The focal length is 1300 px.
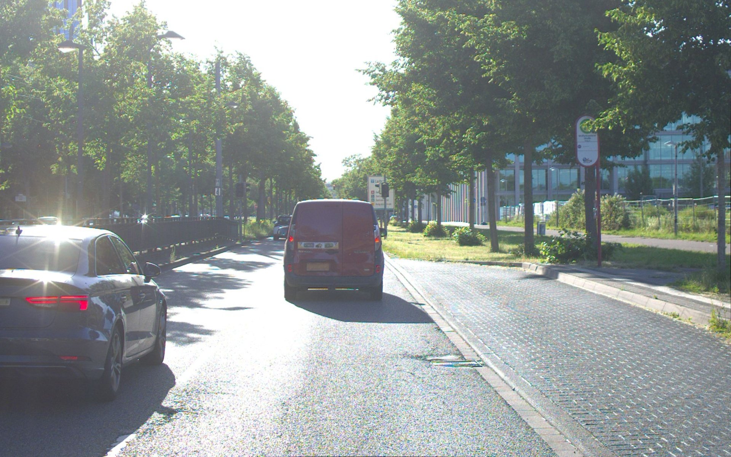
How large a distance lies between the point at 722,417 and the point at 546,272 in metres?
20.0

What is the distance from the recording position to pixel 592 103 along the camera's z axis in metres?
31.5

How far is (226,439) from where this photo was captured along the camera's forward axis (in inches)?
350

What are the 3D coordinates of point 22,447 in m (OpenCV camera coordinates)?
(-2.21, 1.44, 8.46)

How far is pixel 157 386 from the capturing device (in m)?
11.6

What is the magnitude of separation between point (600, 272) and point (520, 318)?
27.6 ft

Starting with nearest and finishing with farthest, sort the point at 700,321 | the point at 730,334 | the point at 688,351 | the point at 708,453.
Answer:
the point at 708,453 < the point at 688,351 < the point at 730,334 < the point at 700,321

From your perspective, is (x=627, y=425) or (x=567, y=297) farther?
(x=567, y=297)

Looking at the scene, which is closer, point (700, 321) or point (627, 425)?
point (627, 425)

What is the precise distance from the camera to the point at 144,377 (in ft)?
39.7

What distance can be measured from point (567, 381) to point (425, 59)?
31.5 m

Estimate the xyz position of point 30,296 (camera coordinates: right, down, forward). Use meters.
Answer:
(-2.33, 0.51, 9.14)

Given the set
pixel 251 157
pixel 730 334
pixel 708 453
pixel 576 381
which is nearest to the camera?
pixel 708 453

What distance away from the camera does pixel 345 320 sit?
18699 mm

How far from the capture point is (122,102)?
3060 centimetres

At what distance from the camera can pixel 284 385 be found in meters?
11.7

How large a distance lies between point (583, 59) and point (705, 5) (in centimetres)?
1198

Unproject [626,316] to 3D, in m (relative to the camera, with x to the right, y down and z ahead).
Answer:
(3.65, 1.27, 18.07)

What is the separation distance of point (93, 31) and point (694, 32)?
15.7m

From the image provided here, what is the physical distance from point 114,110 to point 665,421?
75.7 feet

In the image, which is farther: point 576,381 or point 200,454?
point 576,381

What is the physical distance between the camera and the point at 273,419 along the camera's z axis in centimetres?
984

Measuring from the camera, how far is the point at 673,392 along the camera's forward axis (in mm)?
10888
